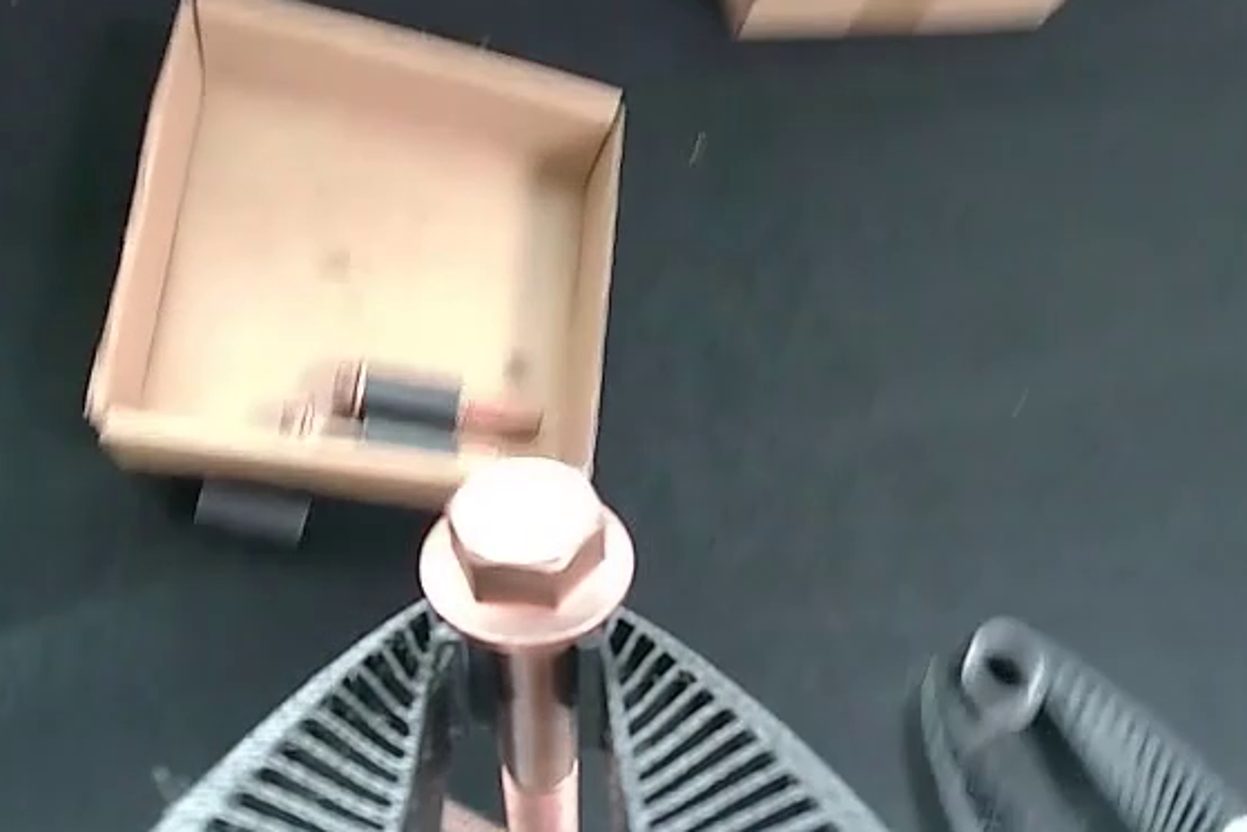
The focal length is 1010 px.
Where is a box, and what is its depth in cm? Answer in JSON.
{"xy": [391, 197], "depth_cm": 39.6}
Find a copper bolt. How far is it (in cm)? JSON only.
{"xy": [529, 560], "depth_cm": 10.4}
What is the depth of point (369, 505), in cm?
36.3
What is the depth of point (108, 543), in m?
0.34
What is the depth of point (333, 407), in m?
0.36
